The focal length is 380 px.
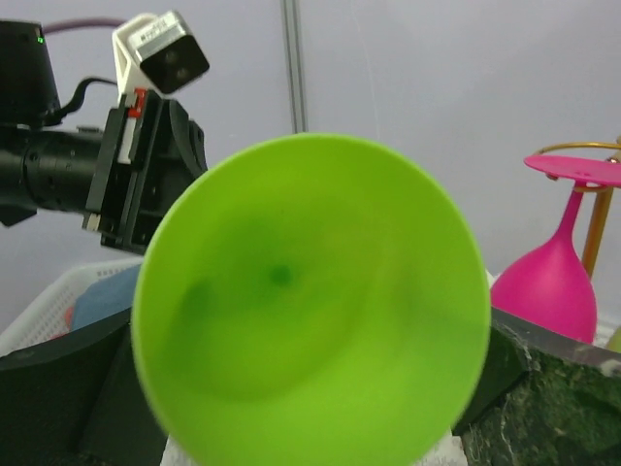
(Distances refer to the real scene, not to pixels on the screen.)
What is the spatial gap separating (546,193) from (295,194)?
65.4cm

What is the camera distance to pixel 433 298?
0.098 m

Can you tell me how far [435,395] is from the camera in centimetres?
9.0

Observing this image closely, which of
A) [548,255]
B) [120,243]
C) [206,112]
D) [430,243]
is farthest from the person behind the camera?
[206,112]

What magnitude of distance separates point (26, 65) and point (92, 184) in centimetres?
8.7

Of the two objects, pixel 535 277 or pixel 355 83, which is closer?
pixel 535 277

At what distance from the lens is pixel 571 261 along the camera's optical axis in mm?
267

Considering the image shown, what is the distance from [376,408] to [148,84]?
25.4 cm

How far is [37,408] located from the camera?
0.061 meters

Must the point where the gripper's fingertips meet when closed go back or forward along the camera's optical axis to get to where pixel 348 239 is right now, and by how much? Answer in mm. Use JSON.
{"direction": "back", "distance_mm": 38}

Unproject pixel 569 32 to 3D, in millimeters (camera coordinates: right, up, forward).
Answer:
(357, 286, 525)

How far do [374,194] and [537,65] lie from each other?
0.618 meters

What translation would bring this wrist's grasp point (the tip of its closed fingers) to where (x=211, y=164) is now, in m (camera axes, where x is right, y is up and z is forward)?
(-0.221, 0.175, 0.669)

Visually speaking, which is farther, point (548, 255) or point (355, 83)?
point (355, 83)

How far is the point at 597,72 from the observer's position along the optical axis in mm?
520

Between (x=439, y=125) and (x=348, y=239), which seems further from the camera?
(x=439, y=125)

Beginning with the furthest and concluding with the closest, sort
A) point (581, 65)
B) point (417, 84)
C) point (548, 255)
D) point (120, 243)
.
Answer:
point (417, 84) > point (581, 65) > point (548, 255) > point (120, 243)

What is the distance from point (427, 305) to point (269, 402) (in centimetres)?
5.0

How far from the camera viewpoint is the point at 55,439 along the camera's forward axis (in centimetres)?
6.7

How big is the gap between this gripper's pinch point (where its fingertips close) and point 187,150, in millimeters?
148

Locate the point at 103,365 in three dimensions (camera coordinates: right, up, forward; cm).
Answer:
(-4.4, -2.7, 7.9)

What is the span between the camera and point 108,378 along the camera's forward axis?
81 mm

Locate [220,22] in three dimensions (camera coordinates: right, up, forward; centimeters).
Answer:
(-18.5, 42.6, 74.8)

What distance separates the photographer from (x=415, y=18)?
26.11 inches

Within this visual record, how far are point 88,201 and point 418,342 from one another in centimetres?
20.6

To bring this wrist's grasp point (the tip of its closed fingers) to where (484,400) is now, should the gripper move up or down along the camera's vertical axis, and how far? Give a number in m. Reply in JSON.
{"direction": "down", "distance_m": 0.022}

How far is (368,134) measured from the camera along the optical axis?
830mm
